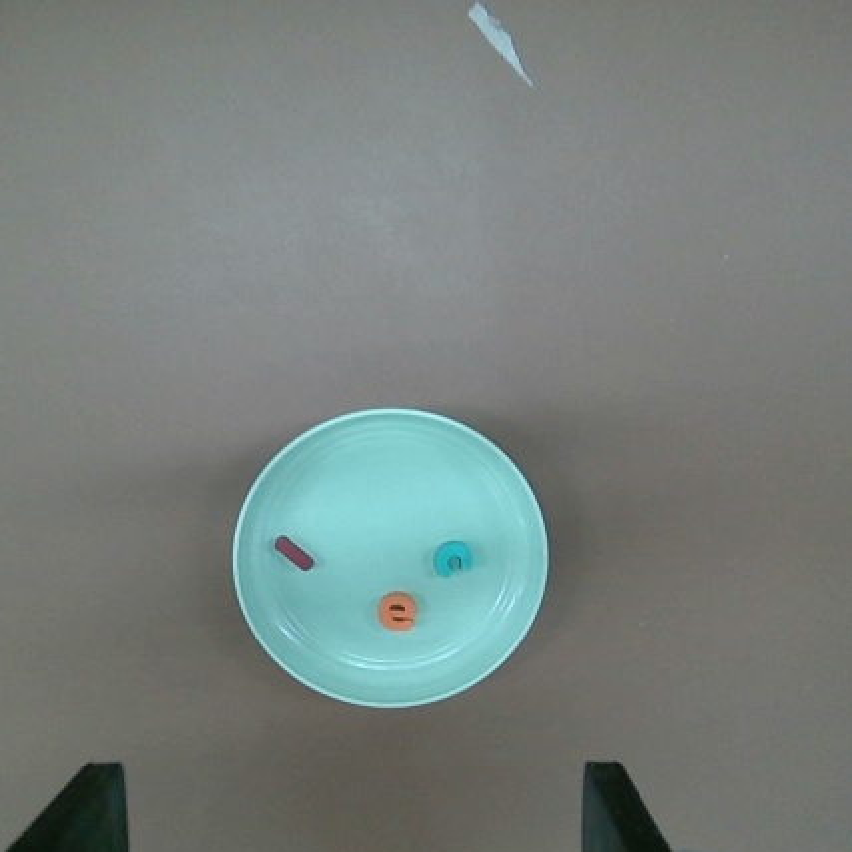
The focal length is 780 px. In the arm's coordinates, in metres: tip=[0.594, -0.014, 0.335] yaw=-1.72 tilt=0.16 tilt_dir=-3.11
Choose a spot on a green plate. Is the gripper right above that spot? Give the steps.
Green plate: at (380, 487)
Going straight down, the gripper lands at: (373, 454)
Gap right in the picture: about 0.003 m
Gap up in the picture: about -0.022 m
Picture right, in the arm's axes = (cos(yaw), sin(yaw)) = (cos(-1.72), sin(-1.72)) = (-0.149, -0.989)
Picture up, in the arm's axes = (-sin(yaw), cos(yaw)) = (0.989, -0.149)
Move = gap right * picture right + gap up * picture up = 0.003 * (-0.149, -0.989) + (-0.022) * (0.989, -0.149) = (-0.022, 0.000) m
New position = tip + move = (0.594, -0.014) + (-0.022, 0.000) = (0.572, -0.014) m
Distance to move = sqrt((-0.022)^2 + 0.000^2) = 0.022 m
Lined up (within 0.02 m)? 0.022 >= 0.02, so no
